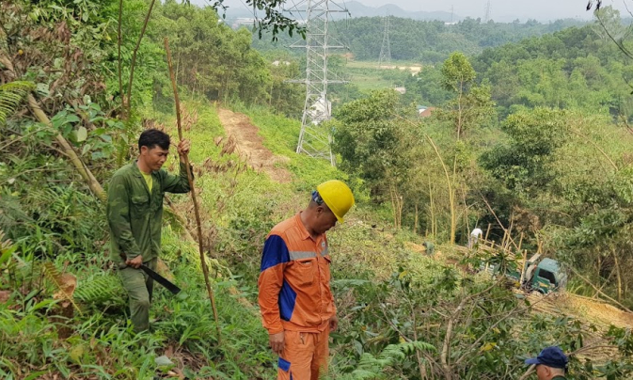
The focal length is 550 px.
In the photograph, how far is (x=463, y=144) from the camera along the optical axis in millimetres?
25371

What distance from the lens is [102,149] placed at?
4940mm

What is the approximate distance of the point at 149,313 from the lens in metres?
4.00

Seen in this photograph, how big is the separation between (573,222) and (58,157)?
19.0m

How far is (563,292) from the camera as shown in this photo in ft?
53.6

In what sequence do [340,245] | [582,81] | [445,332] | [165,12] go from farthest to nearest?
[582,81]
[165,12]
[340,245]
[445,332]

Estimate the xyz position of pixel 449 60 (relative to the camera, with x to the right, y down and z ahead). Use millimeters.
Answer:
(6126, -5993, 25782)

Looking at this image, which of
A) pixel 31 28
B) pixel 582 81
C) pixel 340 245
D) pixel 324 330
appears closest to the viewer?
pixel 324 330

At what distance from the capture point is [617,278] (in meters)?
18.2

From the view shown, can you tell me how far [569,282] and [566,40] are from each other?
61918mm

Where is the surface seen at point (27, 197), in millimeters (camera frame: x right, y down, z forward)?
(-2473, 60, 4574)

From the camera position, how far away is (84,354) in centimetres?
312

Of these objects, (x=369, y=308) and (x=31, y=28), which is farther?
(x=31, y=28)

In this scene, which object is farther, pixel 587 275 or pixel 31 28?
pixel 587 275

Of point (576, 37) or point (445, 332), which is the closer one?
point (445, 332)

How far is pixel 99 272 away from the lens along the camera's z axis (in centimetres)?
420

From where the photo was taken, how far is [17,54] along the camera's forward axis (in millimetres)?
5607

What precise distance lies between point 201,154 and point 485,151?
1270cm

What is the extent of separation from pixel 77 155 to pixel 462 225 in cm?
2283

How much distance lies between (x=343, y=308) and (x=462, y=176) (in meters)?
20.8

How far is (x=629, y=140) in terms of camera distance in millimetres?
27157

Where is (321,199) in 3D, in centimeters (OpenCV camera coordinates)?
(3, 6, 317)

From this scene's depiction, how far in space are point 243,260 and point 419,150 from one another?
1954 cm
